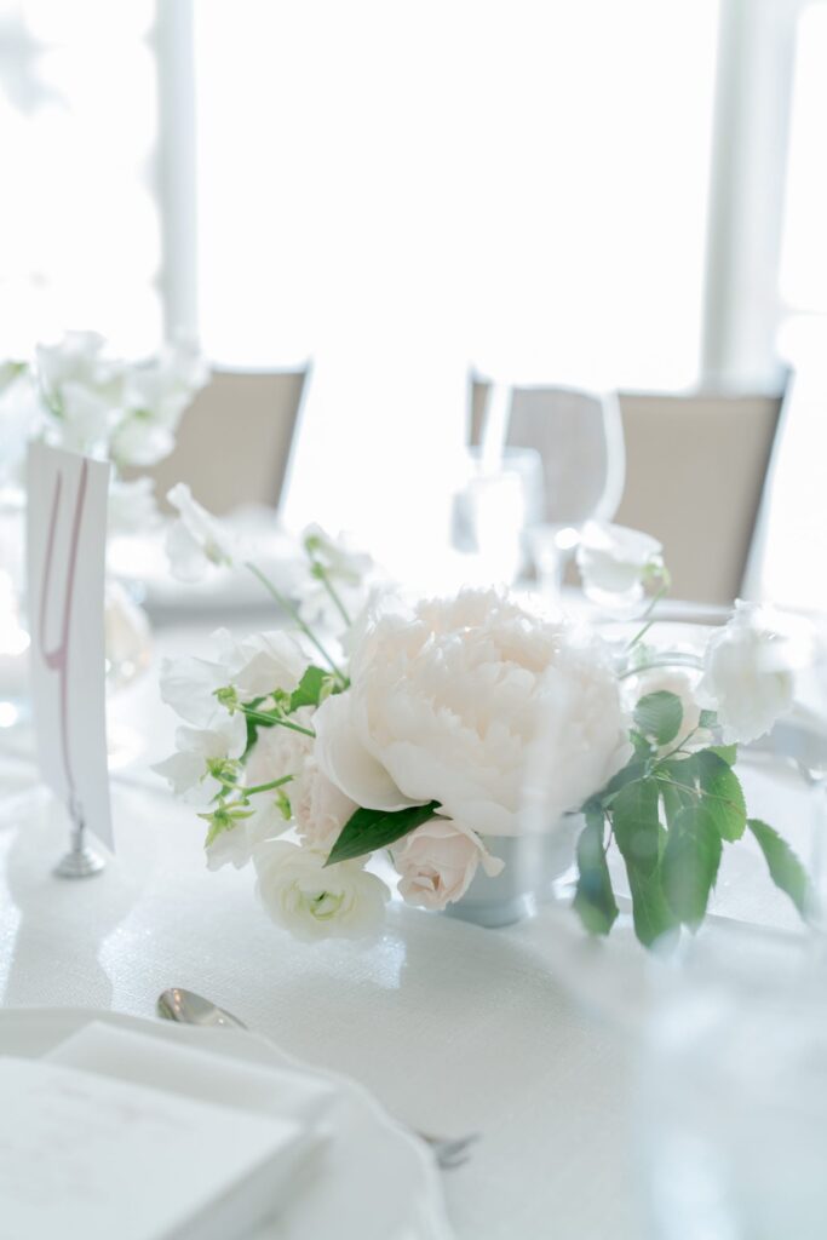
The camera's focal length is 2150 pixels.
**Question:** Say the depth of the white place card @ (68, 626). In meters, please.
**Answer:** 0.951 m

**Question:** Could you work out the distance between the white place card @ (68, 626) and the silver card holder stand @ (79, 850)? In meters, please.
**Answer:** 0.102 m

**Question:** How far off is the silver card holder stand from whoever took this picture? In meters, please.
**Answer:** 0.963 m

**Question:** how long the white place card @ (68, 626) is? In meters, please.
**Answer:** 0.175 m

